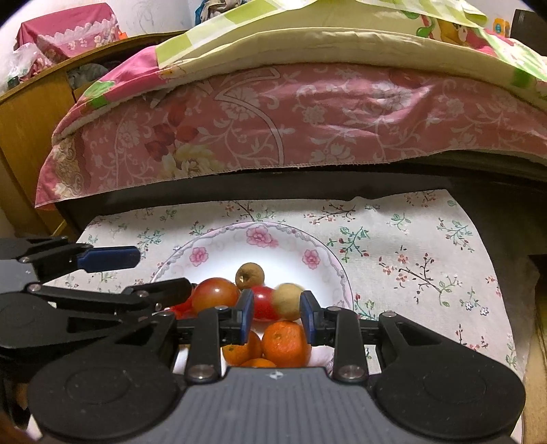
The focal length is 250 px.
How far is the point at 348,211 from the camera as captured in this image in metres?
0.28

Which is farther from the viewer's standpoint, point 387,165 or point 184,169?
point 184,169

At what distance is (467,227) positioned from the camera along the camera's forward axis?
227 millimetres

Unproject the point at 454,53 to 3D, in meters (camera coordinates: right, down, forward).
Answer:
(0.187, -0.193, 0.162)

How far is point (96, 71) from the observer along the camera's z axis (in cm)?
65.0

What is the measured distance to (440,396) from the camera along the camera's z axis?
40 millimetres

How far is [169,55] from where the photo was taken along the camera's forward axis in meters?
0.23

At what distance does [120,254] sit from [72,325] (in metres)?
0.09

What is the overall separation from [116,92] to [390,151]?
326mm

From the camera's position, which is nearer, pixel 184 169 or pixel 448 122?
pixel 448 122

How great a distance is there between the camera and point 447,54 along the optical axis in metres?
0.17

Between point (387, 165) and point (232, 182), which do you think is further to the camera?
point (232, 182)

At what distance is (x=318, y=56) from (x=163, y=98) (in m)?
0.18

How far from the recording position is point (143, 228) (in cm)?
32.4

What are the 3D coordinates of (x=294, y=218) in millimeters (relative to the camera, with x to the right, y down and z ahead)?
(21, -21, 283)

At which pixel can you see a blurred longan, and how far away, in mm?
(289, 301), 177 mm

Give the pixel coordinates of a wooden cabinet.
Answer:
[31,113]

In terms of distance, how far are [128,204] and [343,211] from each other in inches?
12.30

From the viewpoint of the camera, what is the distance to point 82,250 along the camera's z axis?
0.14 metres

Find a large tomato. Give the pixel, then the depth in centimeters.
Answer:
(215, 295), 18.5 centimeters

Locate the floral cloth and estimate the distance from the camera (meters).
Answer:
(410, 260), 0.220 meters
